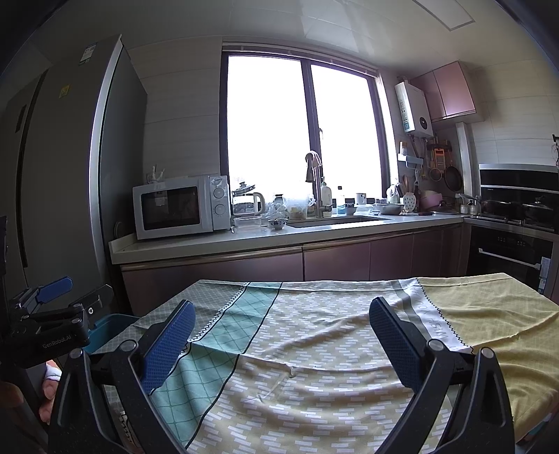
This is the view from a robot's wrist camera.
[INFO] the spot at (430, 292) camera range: 1.3 feet.
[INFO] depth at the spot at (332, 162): 5.1 feet.
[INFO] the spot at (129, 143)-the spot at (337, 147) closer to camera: The spot at (129, 143).
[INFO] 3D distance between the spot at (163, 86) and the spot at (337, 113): 4.5 feet.
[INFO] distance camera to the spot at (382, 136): 5.4 feet.
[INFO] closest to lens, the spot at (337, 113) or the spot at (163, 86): The spot at (163, 86).
